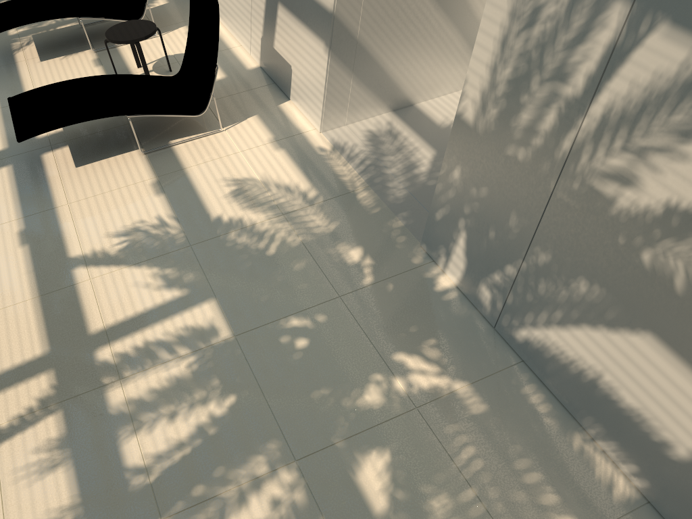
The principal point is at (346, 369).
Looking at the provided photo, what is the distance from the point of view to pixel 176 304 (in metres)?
4.41

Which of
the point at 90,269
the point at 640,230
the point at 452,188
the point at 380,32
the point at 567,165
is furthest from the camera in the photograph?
the point at 380,32

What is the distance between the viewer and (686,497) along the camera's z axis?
2.99m

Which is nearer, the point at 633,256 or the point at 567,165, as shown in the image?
the point at 633,256

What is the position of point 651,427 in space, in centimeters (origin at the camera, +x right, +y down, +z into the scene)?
(160, 30, 308)

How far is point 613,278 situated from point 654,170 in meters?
0.57

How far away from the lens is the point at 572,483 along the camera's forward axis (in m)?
3.31

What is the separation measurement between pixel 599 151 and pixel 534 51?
0.72 m

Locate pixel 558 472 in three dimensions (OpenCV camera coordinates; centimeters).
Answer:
(121, 59, 335)

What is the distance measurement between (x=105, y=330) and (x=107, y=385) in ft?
1.74

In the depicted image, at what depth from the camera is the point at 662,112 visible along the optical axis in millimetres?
2649

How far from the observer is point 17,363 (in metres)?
4.13

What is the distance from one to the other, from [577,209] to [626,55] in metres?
0.75

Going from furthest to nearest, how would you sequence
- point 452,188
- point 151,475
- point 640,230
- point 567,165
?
point 452,188 > point 151,475 > point 567,165 > point 640,230

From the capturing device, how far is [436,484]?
3.36 meters

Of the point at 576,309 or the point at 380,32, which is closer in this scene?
the point at 576,309

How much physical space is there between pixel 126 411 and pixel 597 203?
3.04m

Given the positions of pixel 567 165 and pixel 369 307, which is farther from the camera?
pixel 369 307

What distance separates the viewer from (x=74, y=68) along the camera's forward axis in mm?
7063

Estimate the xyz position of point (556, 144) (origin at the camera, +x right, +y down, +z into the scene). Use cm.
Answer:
(115, -123, 322)

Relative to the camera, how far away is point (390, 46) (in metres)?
5.50

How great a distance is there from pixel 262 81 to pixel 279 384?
4.30 meters

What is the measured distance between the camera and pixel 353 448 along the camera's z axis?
354cm
